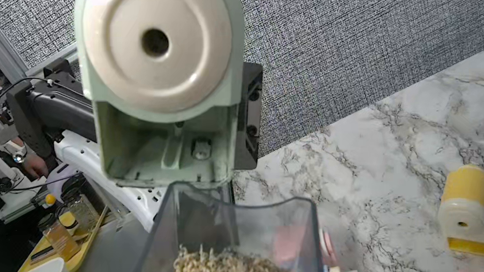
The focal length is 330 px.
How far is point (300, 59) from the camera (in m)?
0.76
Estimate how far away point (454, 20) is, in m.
0.74
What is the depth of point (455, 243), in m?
0.40
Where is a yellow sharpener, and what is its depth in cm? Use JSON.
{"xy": [467, 215], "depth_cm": 35.6}
